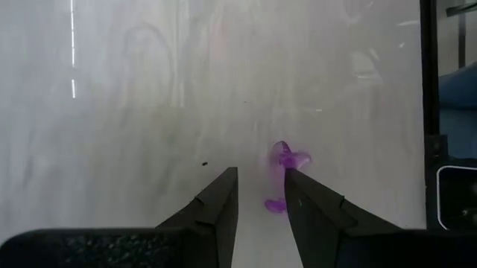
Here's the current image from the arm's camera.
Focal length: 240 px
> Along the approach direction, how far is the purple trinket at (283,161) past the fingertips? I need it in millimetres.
Still 16 mm.
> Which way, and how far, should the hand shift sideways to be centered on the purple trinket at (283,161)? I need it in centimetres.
From here, 1.2 cm right.
